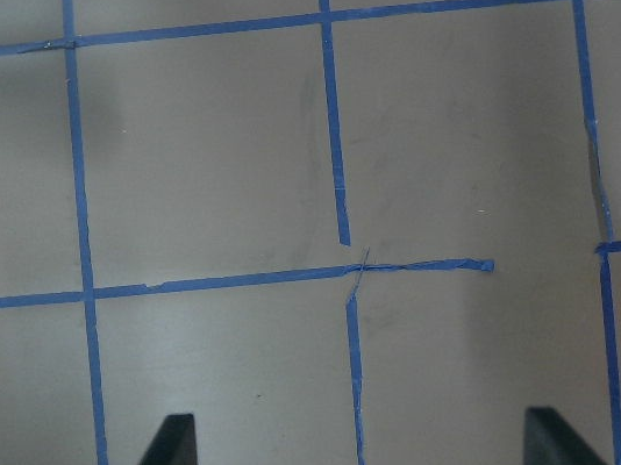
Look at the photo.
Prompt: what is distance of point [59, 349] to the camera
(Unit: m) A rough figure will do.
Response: Point [59, 349] sits about 0.51 metres away.

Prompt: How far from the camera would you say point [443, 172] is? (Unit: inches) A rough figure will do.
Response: 20 inches.

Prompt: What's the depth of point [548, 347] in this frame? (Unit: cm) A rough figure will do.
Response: 50 centimetres or so.

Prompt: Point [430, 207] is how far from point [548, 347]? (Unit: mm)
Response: Just about 170 millimetres.

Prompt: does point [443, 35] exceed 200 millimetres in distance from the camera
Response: Yes

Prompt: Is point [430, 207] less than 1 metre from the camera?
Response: Yes

